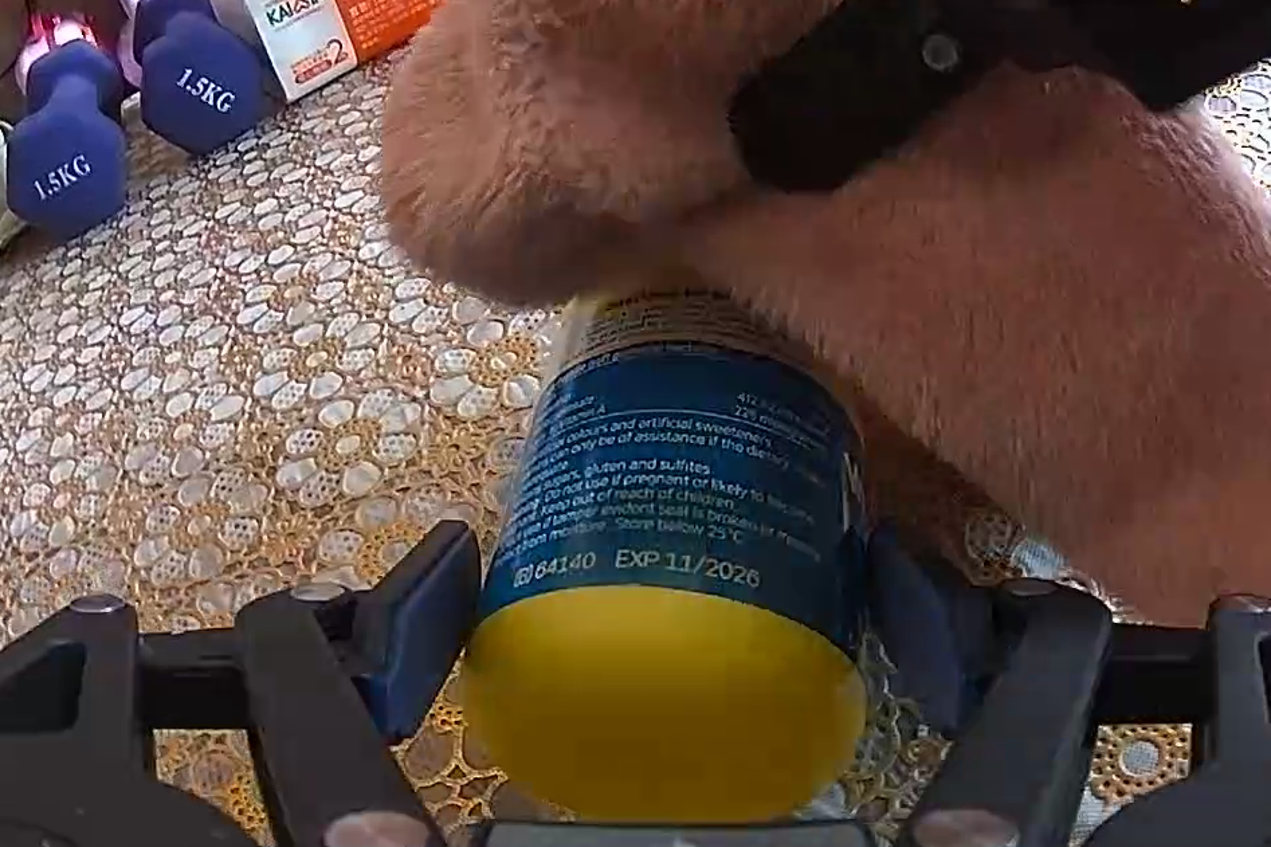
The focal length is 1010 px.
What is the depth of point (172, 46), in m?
0.427
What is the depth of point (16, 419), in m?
0.319
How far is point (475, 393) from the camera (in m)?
0.271
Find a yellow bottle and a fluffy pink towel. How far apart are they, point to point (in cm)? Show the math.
Yellow bottle: pixel (665, 646), depth ~ 12.0 cm
Fluffy pink towel: pixel (1067, 287), depth ~ 13.3 cm
Gap across the image ~ 7.2 cm
Depth gap = 13.3 - 12.0 = 1.3 cm
Total distance = sqrt(gap across the image**2 + depth gap**2) = sqrt(7.2**2 + 1.3**2) = 7.3 cm
